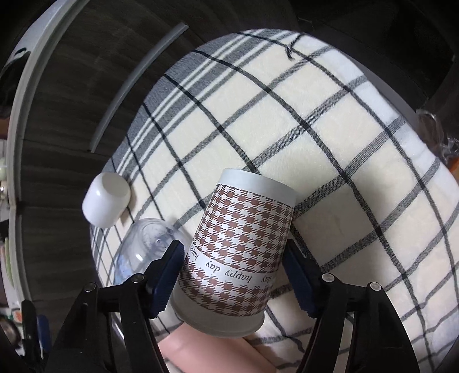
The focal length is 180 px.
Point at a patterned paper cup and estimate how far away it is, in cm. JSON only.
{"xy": [222, 289], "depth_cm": 8.2}
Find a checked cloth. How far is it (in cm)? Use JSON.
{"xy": [303, 121], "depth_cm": 13.5}
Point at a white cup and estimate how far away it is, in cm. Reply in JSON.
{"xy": [107, 197], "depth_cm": 19.1}
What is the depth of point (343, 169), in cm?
12.0
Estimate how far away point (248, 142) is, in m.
0.158
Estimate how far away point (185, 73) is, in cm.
20.5
